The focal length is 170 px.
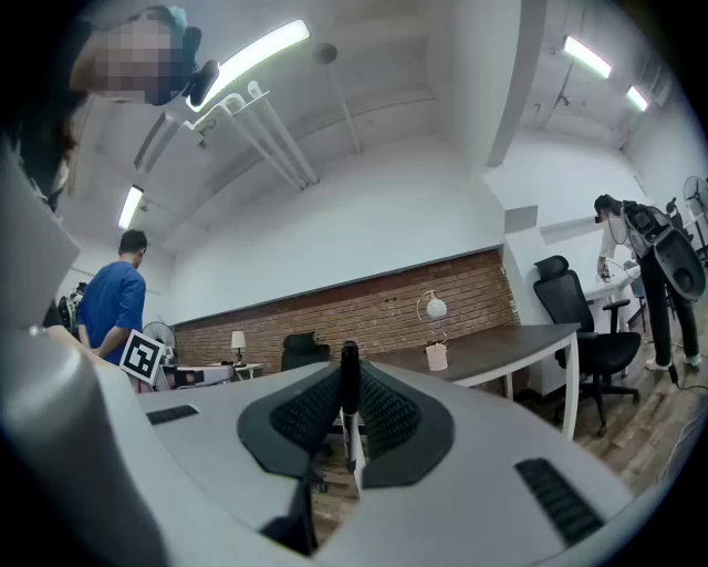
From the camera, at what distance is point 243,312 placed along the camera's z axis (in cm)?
193.9

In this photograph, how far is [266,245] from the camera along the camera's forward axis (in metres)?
1.902

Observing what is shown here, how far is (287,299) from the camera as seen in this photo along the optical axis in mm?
1783

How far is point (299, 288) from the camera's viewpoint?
160.7 centimetres

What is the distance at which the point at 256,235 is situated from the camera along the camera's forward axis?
201.3 cm

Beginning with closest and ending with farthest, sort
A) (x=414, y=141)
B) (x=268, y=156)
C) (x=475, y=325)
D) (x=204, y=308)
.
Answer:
(x=475, y=325), (x=268, y=156), (x=414, y=141), (x=204, y=308)

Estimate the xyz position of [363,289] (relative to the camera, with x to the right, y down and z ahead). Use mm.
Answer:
(93, 82, 1561)

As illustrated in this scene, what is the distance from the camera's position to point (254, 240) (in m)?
1.989

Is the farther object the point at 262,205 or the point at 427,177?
the point at 262,205

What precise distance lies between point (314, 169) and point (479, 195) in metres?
2.025

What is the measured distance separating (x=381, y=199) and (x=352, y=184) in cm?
43.6

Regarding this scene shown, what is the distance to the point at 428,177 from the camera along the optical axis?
1502 millimetres

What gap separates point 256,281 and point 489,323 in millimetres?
2417

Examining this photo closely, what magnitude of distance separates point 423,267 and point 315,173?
1831 mm

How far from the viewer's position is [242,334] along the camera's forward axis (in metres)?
1.565

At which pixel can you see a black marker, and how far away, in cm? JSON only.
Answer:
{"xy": [351, 382], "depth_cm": 9.8}

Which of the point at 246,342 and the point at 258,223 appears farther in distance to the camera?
the point at 258,223

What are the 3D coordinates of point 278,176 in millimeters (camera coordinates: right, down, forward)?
(-1084, -1503, 2057)
